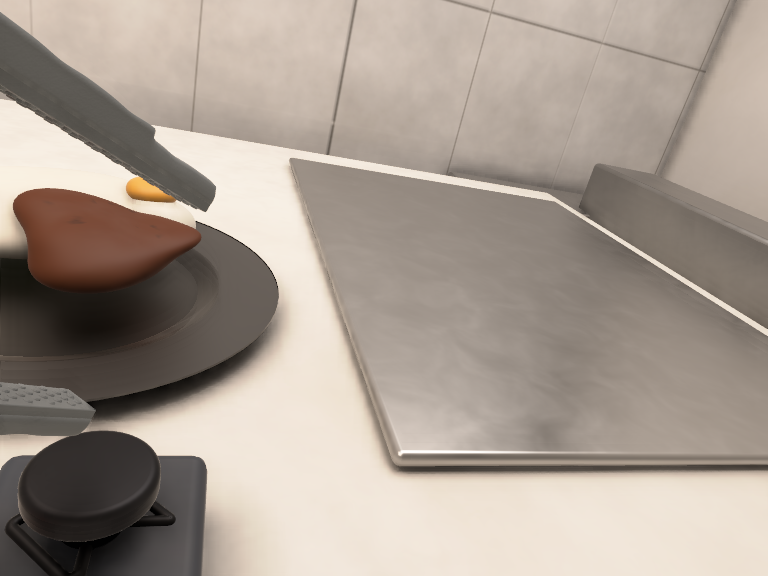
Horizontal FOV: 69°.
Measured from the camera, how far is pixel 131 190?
1.609 ft

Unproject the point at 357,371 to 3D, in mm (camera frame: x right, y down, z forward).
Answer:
(-22, 68, 452)

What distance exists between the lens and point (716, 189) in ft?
4.468

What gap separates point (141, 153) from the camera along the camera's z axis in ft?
0.564

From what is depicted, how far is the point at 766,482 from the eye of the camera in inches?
17.32

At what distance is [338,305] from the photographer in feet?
1.807

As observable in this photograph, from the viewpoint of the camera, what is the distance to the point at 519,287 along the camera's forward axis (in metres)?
0.672

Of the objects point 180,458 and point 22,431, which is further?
point 180,458

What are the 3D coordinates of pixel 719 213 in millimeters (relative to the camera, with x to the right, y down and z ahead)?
(604, -134, 1002)

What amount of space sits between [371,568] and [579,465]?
186 mm

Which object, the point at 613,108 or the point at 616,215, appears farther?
the point at 613,108

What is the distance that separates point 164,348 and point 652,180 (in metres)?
1.135

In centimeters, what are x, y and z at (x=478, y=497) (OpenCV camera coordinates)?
(6.0, 13.3, 35.3)

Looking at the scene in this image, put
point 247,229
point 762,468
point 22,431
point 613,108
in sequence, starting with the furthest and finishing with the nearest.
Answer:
point 613,108 → point 247,229 → point 762,468 → point 22,431

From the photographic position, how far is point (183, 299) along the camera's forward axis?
0.484m

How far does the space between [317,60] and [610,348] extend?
0.913 metres

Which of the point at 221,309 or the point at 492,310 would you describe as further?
the point at 492,310

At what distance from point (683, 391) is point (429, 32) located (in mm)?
980

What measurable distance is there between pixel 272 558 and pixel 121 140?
0.216m

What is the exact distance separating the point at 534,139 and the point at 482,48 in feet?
0.871

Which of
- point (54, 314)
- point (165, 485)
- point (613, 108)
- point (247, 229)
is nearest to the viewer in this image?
point (165, 485)

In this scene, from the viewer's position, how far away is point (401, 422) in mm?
384

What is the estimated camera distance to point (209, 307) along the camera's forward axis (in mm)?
464
